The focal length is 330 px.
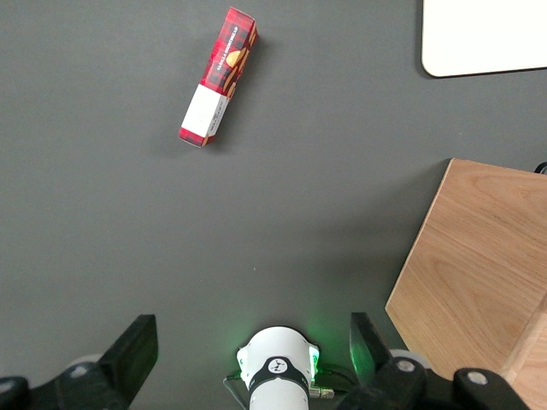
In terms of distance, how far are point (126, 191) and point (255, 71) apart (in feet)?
1.121

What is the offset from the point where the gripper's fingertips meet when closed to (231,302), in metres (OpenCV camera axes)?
(-0.086, 0.152, 0.561)

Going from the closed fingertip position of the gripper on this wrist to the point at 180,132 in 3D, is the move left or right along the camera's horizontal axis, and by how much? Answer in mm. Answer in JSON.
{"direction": "left", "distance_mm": 140}

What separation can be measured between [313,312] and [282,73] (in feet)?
1.635

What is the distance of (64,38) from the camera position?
0.579 m

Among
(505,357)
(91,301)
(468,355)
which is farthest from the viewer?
(91,301)

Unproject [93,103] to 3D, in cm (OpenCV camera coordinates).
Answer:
(-33.7, -19.6, 60.9)

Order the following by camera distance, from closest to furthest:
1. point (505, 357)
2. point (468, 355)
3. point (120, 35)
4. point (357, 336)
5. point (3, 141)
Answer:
1. point (357, 336)
2. point (505, 357)
3. point (468, 355)
4. point (120, 35)
5. point (3, 141)

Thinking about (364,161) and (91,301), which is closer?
(364,161)

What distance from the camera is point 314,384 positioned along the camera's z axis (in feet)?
2.514

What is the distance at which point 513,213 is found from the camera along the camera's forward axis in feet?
1.496

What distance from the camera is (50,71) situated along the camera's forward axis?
593 mm

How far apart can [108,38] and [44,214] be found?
0.368m

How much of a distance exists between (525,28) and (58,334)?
111.5 centimetres

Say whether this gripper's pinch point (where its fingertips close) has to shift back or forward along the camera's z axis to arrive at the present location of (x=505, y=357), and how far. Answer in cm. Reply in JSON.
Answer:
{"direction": "forward", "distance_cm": 23.7}

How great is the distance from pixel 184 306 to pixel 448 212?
56.9cm

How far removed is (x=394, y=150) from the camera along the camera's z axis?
64.1cm

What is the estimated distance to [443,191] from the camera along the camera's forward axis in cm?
63.7

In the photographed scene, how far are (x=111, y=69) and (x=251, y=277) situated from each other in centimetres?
48.0

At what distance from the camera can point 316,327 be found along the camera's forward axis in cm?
74.3

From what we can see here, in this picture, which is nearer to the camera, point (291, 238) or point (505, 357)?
point (505, 357)

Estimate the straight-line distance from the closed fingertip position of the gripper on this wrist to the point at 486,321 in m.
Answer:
0.420

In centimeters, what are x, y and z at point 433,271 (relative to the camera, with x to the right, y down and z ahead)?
(28.2, 11.0, 58.9)

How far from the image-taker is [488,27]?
581 millimetres

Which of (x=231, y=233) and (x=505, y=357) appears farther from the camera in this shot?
(x=231, y=233)

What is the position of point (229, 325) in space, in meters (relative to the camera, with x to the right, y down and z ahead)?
(-0.104, 0.260, 0.739)

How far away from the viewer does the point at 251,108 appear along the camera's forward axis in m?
0.617
